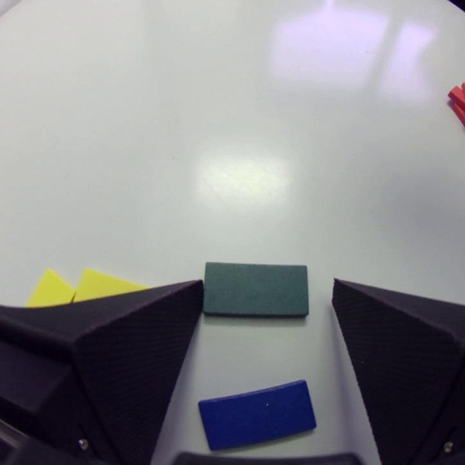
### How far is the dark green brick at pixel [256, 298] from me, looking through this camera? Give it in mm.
112

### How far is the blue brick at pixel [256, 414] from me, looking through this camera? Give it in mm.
90

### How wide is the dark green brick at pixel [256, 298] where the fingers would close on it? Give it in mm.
22

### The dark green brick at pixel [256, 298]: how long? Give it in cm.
4.2

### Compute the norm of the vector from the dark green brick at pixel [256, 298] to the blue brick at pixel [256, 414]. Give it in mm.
47

